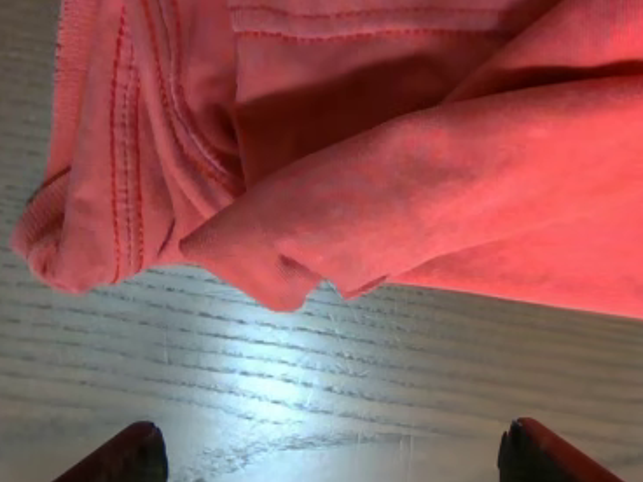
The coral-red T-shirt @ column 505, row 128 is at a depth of 14.1cm.
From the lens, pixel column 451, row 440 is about 23.0cm away.
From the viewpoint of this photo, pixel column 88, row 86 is 15.6cm away.
